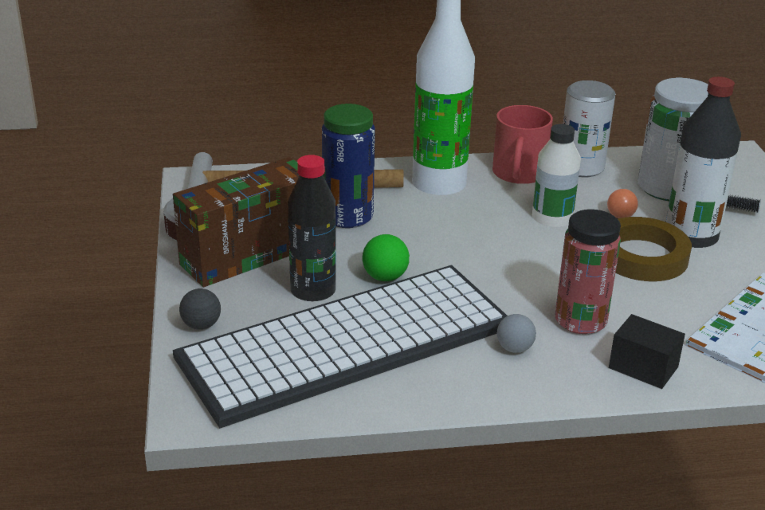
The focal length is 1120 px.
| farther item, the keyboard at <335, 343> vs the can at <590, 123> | The can. |
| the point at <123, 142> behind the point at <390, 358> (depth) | 1.90m. |
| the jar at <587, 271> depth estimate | 1.22m. |
